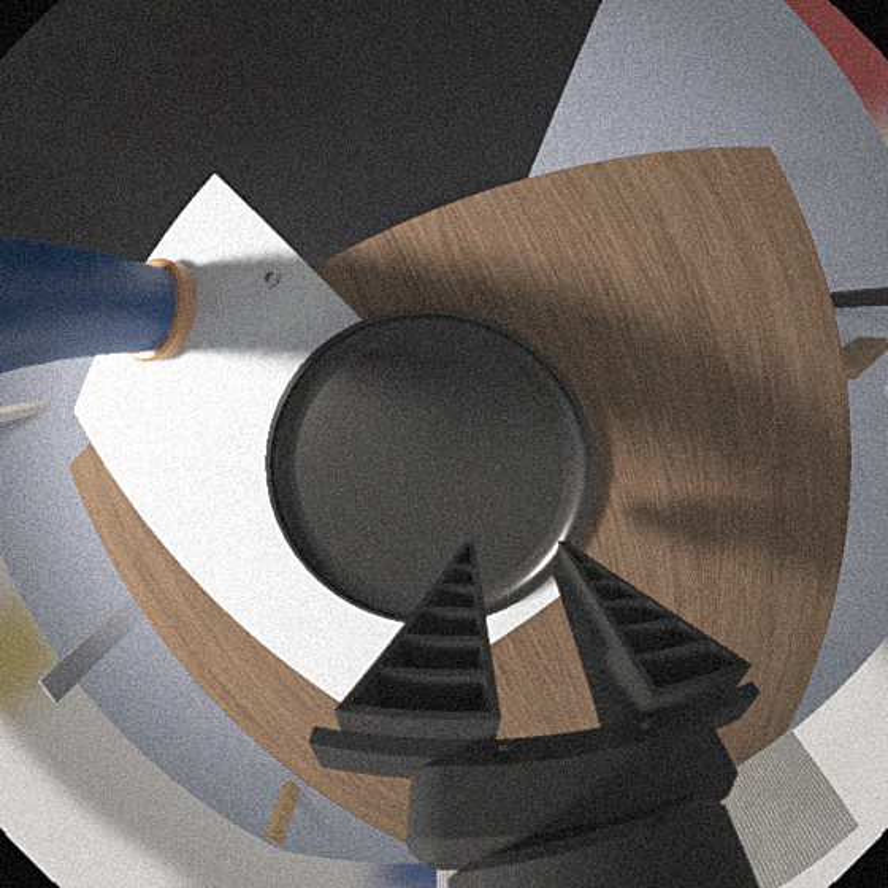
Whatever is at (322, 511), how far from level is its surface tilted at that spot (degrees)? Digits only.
0
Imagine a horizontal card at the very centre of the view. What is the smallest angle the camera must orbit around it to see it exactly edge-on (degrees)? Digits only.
78
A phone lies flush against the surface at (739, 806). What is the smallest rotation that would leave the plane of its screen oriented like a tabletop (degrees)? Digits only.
90
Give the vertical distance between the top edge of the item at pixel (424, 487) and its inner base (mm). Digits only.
14
